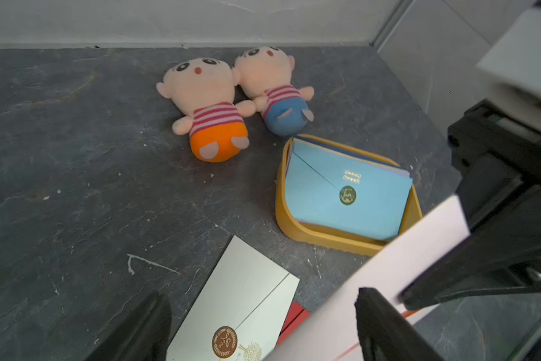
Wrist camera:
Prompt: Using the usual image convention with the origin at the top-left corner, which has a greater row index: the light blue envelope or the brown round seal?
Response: The brown round seal.

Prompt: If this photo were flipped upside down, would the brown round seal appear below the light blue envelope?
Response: No.

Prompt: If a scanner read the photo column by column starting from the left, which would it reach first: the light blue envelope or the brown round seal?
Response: The brown round seal.

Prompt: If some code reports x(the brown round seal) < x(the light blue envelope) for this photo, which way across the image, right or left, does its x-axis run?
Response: Right.

